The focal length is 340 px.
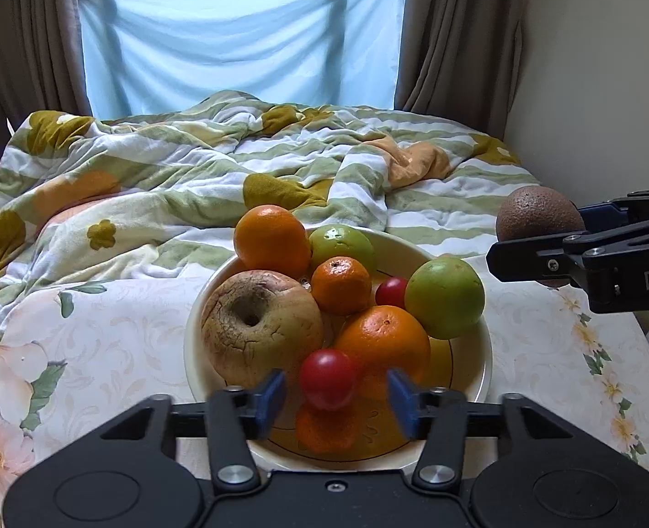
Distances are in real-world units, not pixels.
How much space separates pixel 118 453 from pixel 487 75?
143.4cm

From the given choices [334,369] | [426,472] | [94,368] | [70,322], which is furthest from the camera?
[70,322]

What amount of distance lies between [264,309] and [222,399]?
8.5 cm

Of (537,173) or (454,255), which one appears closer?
(454,255)

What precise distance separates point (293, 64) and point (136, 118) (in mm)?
626

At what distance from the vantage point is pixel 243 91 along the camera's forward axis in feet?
4.016

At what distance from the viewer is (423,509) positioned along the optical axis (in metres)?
0.047

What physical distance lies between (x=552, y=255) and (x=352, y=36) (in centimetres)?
135.8

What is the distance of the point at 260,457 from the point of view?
0.473 feet

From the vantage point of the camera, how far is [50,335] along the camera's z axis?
0.223 meters

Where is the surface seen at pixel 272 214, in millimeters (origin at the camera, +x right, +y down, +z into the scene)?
(-33, -32, 215)

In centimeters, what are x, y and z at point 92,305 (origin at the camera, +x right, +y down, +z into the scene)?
(-20.6, 3.1, 25.0)

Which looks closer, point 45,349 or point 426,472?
point 426,472

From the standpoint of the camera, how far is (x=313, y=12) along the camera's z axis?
1.042 meters

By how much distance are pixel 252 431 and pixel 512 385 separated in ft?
0.663

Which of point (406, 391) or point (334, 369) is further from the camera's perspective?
point (334, 369)

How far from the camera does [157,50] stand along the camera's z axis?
1045 mm

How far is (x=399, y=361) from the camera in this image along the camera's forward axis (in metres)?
0.175

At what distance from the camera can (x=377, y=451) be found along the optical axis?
169 mm

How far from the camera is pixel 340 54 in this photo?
1.174 metres

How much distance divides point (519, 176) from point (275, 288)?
0.857 meters

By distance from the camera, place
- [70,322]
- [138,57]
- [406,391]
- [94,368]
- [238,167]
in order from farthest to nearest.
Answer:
[138,57], [238,167], [70,322], [94,368], [406,391]

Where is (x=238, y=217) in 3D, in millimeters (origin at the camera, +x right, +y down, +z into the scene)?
(-160, -88, 623)
